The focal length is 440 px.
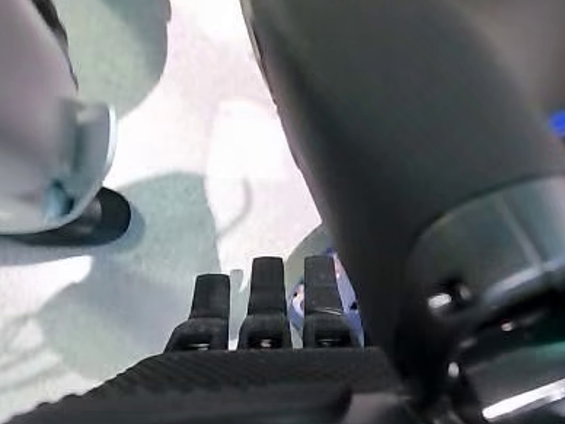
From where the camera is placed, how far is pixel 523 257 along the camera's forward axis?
0.044 metres

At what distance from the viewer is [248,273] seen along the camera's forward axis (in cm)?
50.1

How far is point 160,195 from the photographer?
486 millimetres

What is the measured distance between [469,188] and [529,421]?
0.028 metres

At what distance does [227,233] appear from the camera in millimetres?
500

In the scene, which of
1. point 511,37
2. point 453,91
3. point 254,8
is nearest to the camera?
point 453,91

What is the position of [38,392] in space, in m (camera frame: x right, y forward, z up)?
(-0.233, 0.438, -0.174)

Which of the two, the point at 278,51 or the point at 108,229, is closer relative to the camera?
the point at 278,51

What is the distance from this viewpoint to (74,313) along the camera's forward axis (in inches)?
17.83

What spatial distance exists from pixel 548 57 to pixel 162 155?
390 millimetres

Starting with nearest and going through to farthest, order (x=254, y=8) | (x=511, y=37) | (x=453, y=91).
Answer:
(x=453, y=91), (x=254, y=8), (x=511, y=37)

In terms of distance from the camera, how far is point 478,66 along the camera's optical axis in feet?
0.184

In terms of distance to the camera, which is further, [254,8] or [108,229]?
[108,229]

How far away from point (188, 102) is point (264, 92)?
88 millimetres

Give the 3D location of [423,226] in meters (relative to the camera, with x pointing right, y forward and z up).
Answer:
(0.016, 0.048, -0.002)

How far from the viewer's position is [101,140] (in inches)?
7.53

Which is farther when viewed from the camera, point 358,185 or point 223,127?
point 223,127

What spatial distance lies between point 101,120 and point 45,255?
1.029ft

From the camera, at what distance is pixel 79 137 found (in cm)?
19.2

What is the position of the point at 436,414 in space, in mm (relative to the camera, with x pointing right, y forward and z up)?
(19, 54, -25)

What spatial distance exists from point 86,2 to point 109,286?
296mm

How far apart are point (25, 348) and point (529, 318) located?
490 mm

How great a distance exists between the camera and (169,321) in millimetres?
475
